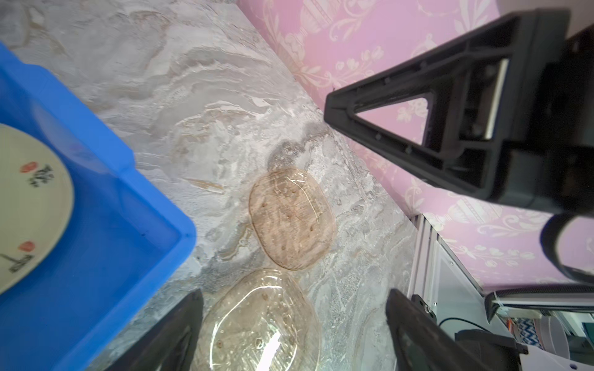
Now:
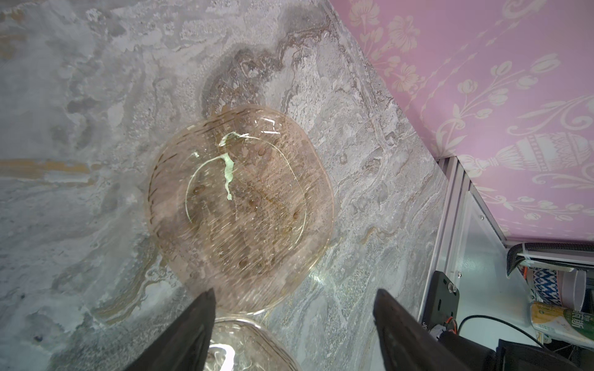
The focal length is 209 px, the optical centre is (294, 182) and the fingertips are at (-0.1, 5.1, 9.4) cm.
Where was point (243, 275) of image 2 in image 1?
[283, 255]
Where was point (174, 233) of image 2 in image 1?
[252, 224]
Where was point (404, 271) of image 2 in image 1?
[386, 286]
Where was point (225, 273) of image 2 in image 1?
[275, 251]
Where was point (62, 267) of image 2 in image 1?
[209, 228]
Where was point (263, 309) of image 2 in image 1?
[293, 271]
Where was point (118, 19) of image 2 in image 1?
[237, 128]
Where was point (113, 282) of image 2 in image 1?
[226, 241]
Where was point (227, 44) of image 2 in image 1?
[279, 139]
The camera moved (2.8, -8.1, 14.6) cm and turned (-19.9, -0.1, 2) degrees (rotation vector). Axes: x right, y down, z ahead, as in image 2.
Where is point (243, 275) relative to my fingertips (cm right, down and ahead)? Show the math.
Match in image 1: (283, 255)
Lens distortion: small
With the camera's turn undone = (283, 255) rotated by (19.9, 0.1, -2) degrees = (285, 180)
Parallax in y = 180 - 275 = -95 px
Pixels from centre = 180 - 182 = -2 px
Depth = (focal length × move down - pixels from centre × move ahead) / parallax = (209 × (-8.1) - (-2) × 14.6) / (-95) = (-1692.9 - (-29.2)) / (-95) = -1663.7 / (-95) = 17.5 cm
Right of the camera ≈ -4.3 cm
Down from the camera ≈ 7.3 cm
Offset = (right, down, depth) - fingertips = (-4.3, 7.3, 17.5) - (-0.1, 5.1, 9.4) = (-4.2, 2.2, 8.1) cm
Between the fingers? no
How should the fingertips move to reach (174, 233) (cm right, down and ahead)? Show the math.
Match in image 1: (252, 224)
Lens distortion: small
With the camera's turn undone = (252, 224) rotated by (19.9, 0.1, -2) degrees = (253, 152)
Parallax in y = 152 - 233 = -81 px
Pixels from centre = 152 - 182 = -30 px
Depth = (focal length × move down - pixels from centre × move ahead) / parallax = (209 × (-8.1) - (-30) × 14.6) / (-81) = (-1692.9 - (-438)) / (-81) = -1254.9 / (-81) = 15.5 cm
Right of the camera ≈ -9.0 cm
Down from the camera ≈ 3.6 cm
Offset = (right, down, depth) - fingertips = (-9.0, 3.6, 15.5) - (-0.1, 5.1, 9.4) = (-8.9, -1.5, 6.1) cm
Between the fingers? no
